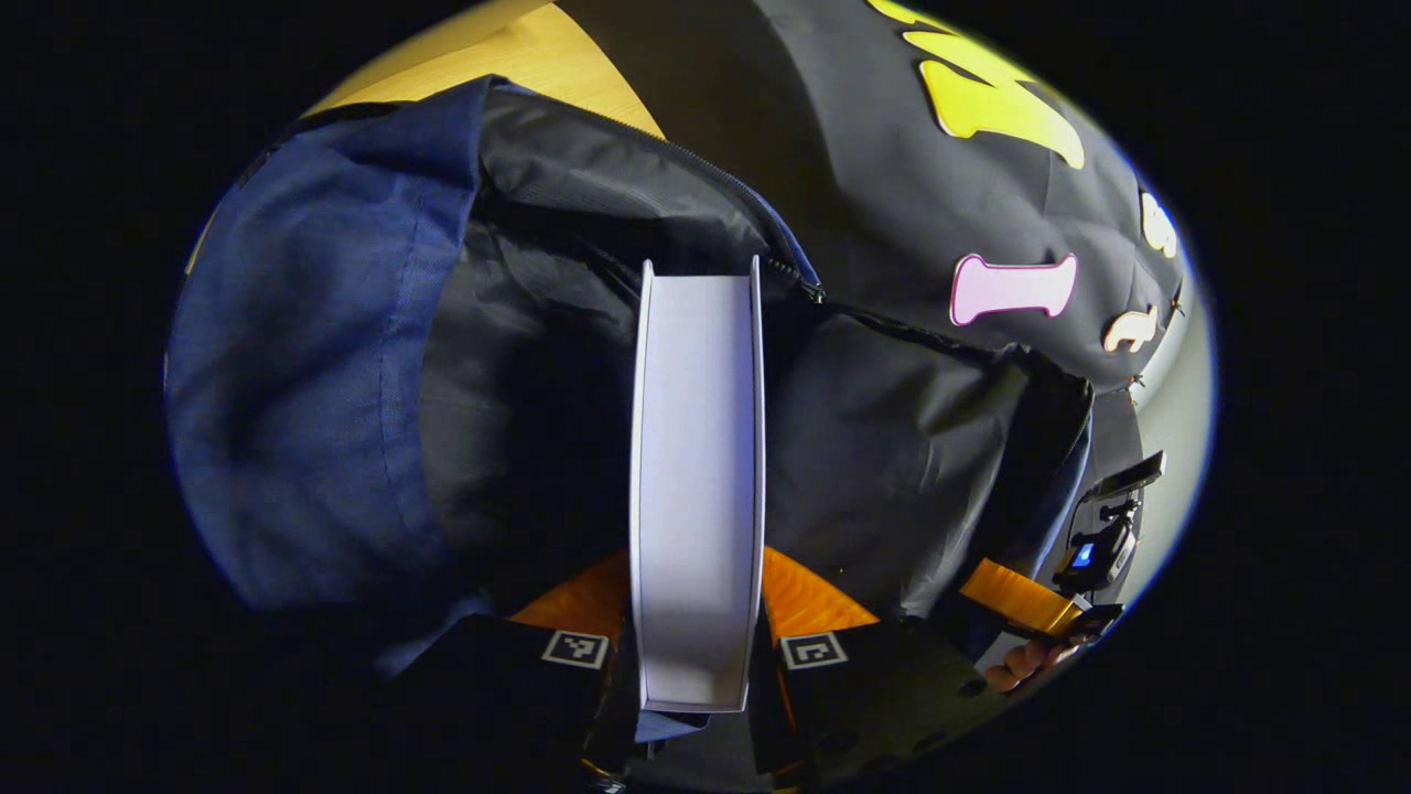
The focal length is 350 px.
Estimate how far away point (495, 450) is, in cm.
13.0
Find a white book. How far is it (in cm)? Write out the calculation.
Position in the image: (696, 485)
Endpoints: (629, 487), (764, 487)
Span in pixels = 764 - 629 = 135 px
True span ~ 3.9 cm
Depth = focal length * true span / span in pixels = 350 * 3.9 / 135 = 10.1 cm
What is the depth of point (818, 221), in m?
0.386
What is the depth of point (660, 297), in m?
0.113
